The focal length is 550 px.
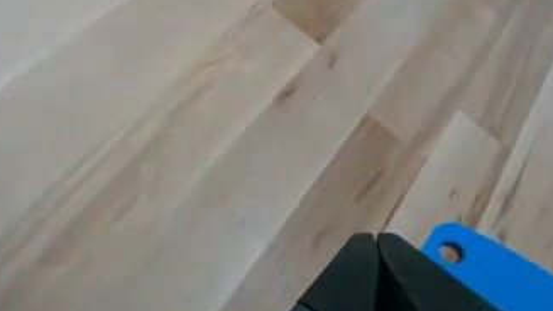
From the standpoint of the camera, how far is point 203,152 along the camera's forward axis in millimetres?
267

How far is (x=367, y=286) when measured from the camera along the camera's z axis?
79mm

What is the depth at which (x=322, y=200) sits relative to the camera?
27.6cm

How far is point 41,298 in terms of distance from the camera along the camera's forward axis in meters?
0.218

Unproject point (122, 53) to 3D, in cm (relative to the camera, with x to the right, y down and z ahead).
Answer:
(-7.5, -5.0, 27.9)

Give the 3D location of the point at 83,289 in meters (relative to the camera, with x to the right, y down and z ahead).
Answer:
(-0.076, 0.053, 0.224)

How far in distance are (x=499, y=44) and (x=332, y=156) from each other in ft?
0.576

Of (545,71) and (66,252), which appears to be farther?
(545,71)

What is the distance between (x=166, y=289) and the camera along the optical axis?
233 mm

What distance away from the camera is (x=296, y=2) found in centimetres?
33.3

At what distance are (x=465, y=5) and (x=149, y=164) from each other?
0.259 m

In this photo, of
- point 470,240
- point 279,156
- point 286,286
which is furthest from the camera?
point 279,156

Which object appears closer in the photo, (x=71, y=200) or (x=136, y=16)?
(x=71, y=200)

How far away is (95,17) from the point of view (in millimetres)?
283

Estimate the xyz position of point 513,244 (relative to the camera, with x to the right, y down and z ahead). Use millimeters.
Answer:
(136, 51, 301)

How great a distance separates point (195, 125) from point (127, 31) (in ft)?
0.200

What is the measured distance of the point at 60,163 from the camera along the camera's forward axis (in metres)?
0.244

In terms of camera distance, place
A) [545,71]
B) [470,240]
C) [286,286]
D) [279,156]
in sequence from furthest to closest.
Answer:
[545,71], [279,156], [286,286], [470,240]

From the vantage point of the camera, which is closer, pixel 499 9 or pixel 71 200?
pixel 71 200

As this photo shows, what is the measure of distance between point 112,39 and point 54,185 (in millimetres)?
82

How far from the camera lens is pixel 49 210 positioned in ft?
0.767

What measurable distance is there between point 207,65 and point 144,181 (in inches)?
2.94
